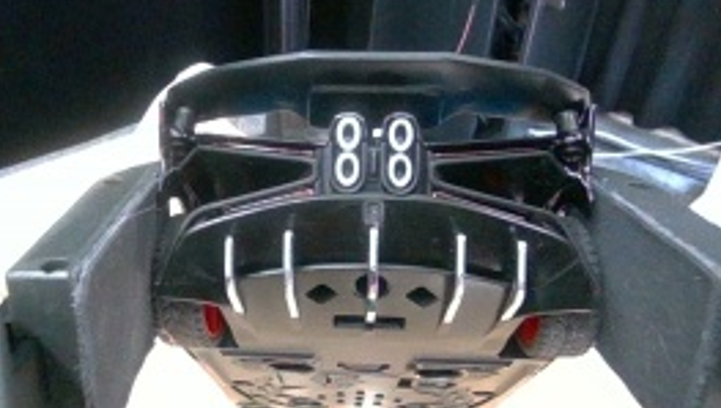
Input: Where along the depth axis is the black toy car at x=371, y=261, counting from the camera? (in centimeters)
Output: Approximately 8.4cm
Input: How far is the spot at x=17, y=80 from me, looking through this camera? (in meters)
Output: Approximately 1.217m
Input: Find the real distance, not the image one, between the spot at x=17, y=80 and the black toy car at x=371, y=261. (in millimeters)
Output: Approximately 1384mm
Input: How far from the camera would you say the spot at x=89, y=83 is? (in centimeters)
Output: Approximately 133.2cm
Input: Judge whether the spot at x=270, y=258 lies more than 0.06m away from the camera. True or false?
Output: True
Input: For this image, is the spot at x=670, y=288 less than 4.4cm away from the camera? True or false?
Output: False
